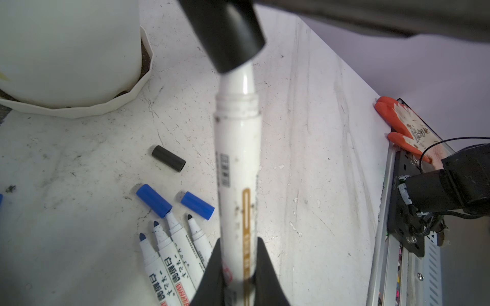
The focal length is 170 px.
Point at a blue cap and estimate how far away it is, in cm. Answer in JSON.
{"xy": [191, 201], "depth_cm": 17.8}
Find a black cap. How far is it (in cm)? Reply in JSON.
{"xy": [162, 154], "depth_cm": 18.3}
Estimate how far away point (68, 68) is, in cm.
13.1
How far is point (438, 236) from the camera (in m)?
0.332
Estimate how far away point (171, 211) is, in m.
0.177
